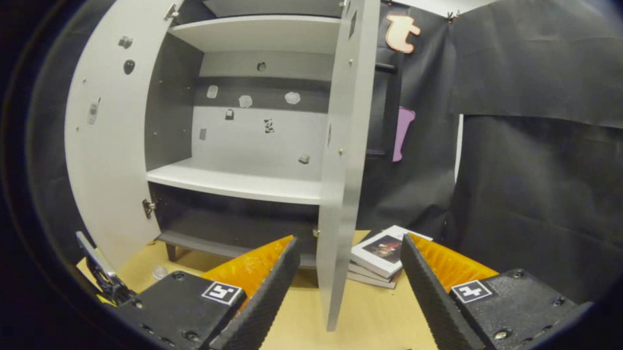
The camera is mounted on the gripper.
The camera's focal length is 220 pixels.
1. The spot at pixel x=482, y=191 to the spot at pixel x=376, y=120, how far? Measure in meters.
0.642 meters
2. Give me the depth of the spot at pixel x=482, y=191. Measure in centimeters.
71.7 centimeters
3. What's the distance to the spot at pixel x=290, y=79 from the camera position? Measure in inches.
23.8 inches
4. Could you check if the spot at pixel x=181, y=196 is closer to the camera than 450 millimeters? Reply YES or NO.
NO
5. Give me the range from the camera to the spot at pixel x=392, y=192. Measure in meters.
1.118 meters
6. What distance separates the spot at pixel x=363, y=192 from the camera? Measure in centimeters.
111.8 centimeters
